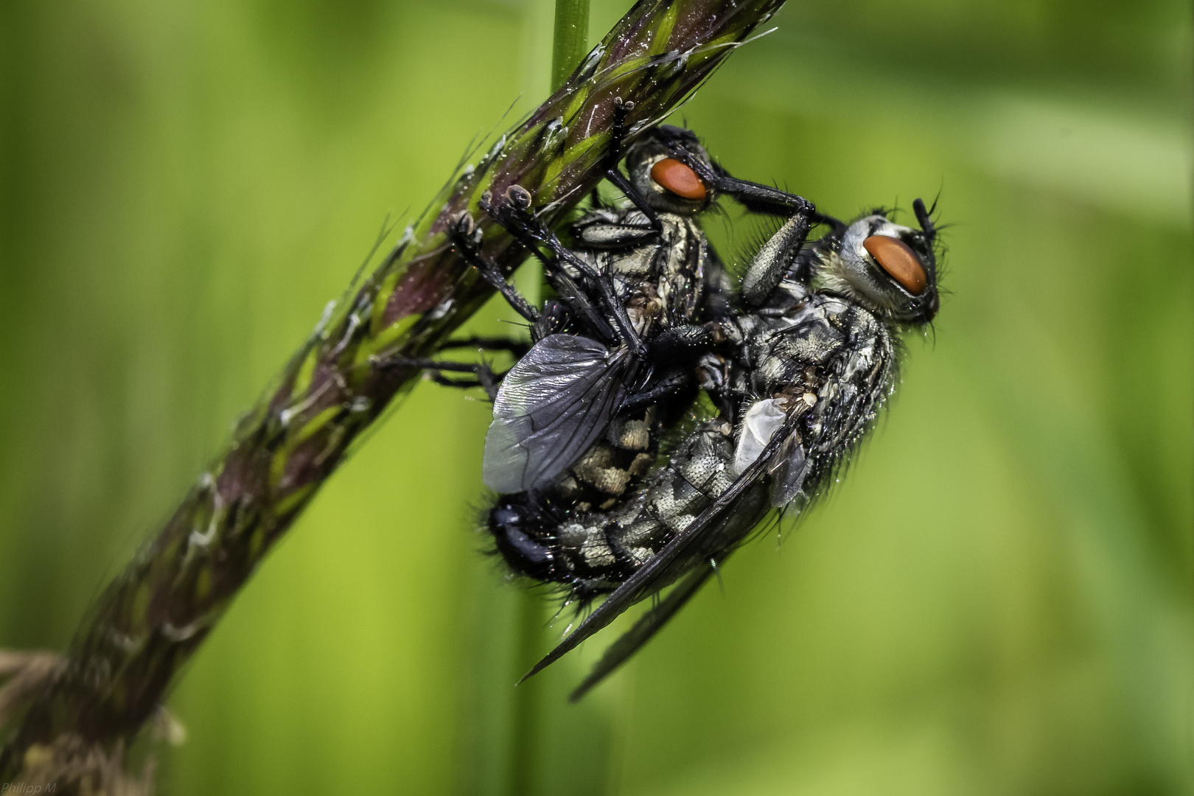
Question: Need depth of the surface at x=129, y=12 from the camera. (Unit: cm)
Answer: 2.6 cm

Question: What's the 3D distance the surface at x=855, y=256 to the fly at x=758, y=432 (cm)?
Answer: 0.5 cm

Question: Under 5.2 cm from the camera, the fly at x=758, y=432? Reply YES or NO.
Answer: YES

